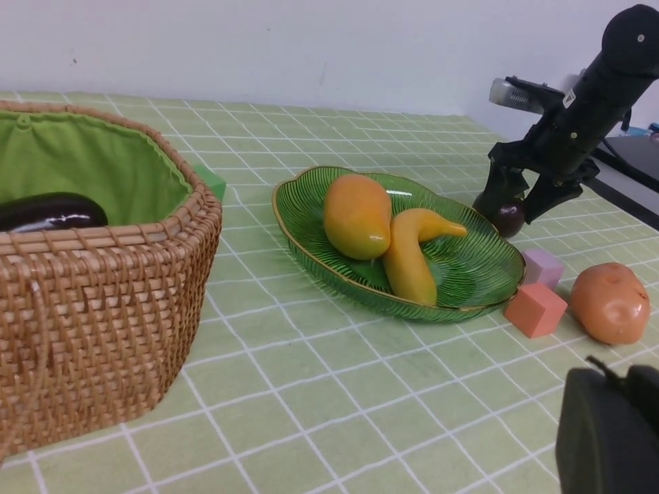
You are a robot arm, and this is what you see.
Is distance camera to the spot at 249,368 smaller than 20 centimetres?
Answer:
No
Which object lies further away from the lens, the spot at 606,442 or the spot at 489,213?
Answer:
The spot at 489,213
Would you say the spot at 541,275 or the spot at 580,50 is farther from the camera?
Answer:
The spot at 580,50
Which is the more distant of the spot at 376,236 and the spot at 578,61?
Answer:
The spot at 578,61
